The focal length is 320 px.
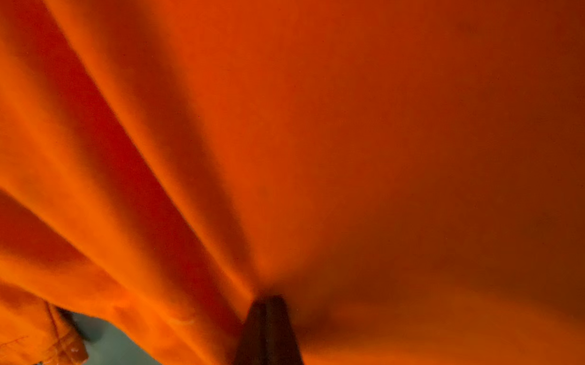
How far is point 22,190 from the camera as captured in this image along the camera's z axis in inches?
3.44

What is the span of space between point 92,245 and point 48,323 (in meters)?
0.077

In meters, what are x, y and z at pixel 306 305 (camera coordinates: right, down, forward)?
(0.003, 0.033, 0.099)

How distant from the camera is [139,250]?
0.093m

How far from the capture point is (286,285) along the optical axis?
0.098 m

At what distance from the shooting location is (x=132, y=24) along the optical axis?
58 mm

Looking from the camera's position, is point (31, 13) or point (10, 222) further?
point (10, 222)

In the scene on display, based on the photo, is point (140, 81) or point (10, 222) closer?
point (140, 81)

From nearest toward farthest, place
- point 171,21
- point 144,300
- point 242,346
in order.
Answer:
point 171,21
point 242,346
point 144,300

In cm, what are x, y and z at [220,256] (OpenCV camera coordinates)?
(-2.2, 2.0, 9.6)

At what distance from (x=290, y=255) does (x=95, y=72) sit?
0.066 meters

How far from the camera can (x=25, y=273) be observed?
108 millimetres

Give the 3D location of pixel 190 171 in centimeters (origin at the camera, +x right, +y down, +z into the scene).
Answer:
(-2.7, -0.3, 8.1)

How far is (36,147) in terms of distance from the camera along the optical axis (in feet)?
0.265

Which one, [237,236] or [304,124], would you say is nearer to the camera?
[304,124]

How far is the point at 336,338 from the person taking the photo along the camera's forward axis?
3.98 inches

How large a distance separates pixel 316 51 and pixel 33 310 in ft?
0.535

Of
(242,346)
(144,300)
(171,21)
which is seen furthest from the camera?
(144,300)

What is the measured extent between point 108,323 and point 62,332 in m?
0.031

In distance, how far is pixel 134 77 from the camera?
0.208ft

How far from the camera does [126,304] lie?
11.8 cm

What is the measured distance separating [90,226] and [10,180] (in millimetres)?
26
